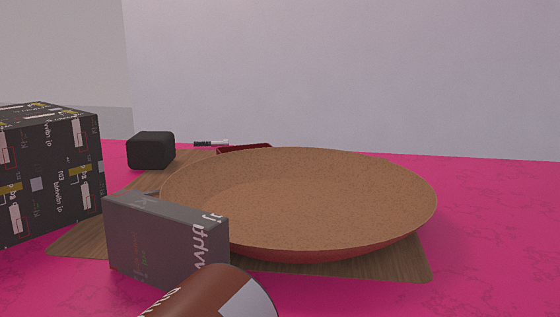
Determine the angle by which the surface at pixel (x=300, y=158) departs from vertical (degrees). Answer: 47 degrees
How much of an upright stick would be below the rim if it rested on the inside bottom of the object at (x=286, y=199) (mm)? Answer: 26 millimeters
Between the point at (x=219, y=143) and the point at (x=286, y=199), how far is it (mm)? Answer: 201 millimeters
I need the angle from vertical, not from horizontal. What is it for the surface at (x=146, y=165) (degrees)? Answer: 2 degrees
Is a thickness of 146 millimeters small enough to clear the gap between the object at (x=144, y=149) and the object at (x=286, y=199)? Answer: nope
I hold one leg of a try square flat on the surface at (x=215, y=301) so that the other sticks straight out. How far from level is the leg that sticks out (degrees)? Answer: 70 degrees
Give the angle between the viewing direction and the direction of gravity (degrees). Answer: 72 degrees
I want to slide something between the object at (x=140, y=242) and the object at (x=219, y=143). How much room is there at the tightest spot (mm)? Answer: 275 millimeters
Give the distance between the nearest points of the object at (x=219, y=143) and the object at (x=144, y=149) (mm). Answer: 37 millimeters
